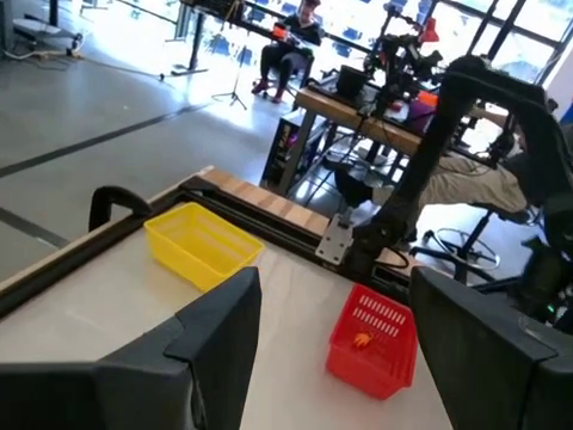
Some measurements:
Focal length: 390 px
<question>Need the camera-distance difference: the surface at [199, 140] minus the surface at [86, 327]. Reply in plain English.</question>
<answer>260.2cm behind.</answer>
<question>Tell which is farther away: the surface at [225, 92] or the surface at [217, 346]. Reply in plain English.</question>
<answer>The surface at [225, 92] is the more distant one.</answer>
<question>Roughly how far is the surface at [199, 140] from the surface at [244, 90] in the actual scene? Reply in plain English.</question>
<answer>About 140.6cm apart.</answer>
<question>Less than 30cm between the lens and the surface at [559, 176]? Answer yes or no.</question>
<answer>no</answer>
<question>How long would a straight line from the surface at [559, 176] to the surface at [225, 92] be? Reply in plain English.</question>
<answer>Roughly 396.3cm.</answer>
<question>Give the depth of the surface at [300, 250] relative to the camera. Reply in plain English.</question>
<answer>It's 72.4cm away.</answer>
